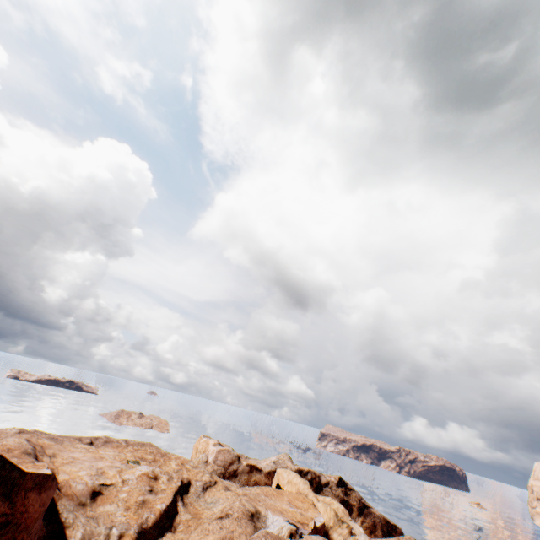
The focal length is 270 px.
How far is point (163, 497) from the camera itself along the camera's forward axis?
1172 inches

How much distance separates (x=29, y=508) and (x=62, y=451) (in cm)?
2697

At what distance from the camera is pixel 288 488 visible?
54.1 m

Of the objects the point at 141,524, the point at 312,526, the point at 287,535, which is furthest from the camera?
the point at 312,526

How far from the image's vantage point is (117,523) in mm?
23203

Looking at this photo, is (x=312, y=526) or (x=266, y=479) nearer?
(x=312, y=526)

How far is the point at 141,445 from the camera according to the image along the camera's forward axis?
58000 millimetres

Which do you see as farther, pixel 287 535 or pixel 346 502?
pixel 346 502

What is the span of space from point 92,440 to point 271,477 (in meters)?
37.2

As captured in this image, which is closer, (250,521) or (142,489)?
(250,521)

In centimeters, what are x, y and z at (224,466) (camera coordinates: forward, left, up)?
(5694, 970, -4137)

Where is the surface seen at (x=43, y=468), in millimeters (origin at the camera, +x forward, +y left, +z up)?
(18125, 15208, -13339)

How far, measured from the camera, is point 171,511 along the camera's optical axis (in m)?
29.0

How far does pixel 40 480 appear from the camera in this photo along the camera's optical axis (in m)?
14.7

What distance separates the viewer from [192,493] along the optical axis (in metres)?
35.1

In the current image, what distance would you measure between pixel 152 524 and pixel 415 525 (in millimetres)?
92091

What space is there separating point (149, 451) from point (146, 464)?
8.28 meters

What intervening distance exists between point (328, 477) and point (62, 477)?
2423 inches

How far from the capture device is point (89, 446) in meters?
40.4

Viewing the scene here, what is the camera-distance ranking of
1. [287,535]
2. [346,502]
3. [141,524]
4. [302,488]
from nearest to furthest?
[141,524]
[287,535]
[302,488]
[346,502]

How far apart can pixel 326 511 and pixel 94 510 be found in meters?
39.6

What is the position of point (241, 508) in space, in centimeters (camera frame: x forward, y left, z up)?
(2877, 301, -2539)

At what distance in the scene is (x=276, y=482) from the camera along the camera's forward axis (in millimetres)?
57344
